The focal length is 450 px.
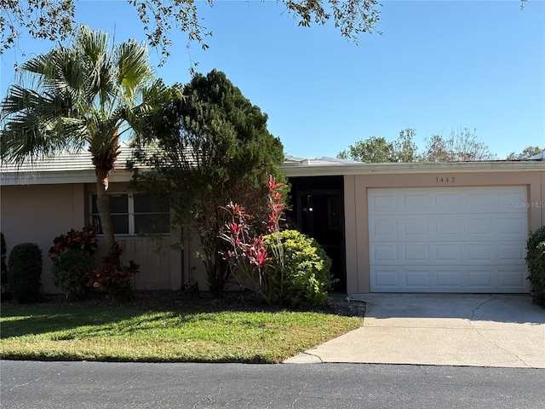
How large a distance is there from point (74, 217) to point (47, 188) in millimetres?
970

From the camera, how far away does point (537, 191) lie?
9.21m

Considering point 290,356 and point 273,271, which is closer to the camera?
point 290,356

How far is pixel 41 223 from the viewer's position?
1070 centimetres

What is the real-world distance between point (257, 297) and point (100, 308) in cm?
302

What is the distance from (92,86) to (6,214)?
184 inches

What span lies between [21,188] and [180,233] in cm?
467

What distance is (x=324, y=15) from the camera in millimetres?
6023

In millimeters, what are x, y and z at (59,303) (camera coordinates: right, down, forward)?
(-4421, 2056, 9336)

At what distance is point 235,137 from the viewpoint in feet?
26.6

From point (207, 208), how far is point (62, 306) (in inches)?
143

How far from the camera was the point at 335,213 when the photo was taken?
10508 millimetres

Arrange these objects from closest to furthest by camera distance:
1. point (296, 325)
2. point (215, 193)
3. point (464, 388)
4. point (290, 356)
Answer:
1. point (464, 388)
2. point (290, 356)
3. point (296, 325)
4. point (215, 193)

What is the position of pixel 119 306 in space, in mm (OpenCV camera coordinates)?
(-2993, 1993, 8820)

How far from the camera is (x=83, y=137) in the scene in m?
8.34

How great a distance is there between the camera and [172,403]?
432 centimetres

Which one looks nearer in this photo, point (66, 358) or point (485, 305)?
point (66, 358)

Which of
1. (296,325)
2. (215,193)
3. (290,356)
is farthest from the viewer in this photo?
(215,193)

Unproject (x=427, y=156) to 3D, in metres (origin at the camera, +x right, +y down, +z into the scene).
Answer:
(10.57, -3.29, 30.80)

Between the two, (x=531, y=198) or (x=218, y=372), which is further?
(x=531, y=198)

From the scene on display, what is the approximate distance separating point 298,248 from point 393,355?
9.34ft

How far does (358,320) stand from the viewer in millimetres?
7430

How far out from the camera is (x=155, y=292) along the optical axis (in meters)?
10.2
